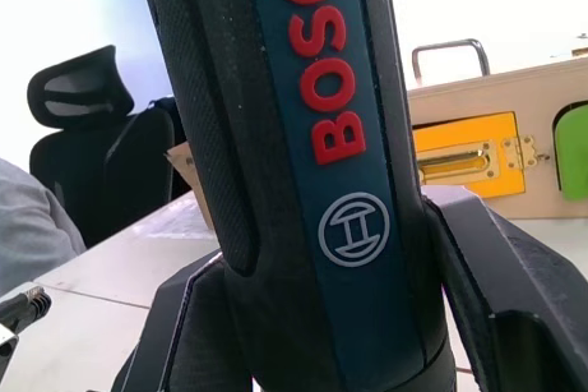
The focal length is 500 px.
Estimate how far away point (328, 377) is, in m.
0.08
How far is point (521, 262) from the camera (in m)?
0.06
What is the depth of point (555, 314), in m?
0.06
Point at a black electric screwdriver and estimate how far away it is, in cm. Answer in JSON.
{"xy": [272, 9], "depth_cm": 6.0}
